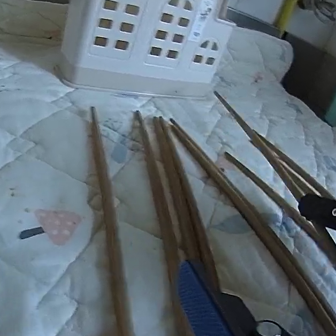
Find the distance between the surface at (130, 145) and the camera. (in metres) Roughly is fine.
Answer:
0.27 metres
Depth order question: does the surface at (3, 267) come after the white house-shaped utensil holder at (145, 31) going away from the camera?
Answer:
no
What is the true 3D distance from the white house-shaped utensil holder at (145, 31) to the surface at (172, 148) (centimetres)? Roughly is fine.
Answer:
13 centimetres
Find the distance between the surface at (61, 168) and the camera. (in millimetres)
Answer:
214 millimetres
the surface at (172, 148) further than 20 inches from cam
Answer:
no
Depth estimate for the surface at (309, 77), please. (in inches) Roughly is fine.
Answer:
29 inches
